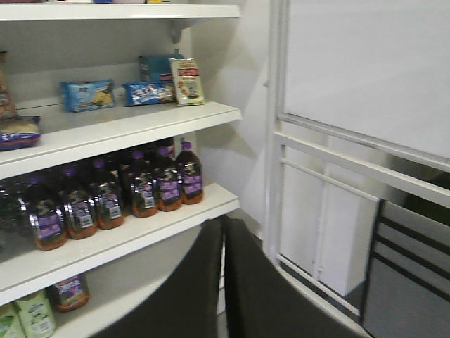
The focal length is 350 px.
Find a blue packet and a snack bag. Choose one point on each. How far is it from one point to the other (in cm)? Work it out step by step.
Blue packet: at (139, 93), depth ≈ 111.3 cm
Snack bag: at (185, 70), depth ≈ 112.2 cm
Offset in the image plane ≈ 16.4 cm
Depth offset = 112.2 − 111.3 = 0.9 cm
Straight-line distance = √(offset in the image plane² + depth offset²) = √(16.4² + 0.9²) = 16.4 cm
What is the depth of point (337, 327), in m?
0.062
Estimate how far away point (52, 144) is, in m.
0.799
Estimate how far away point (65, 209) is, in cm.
91.7
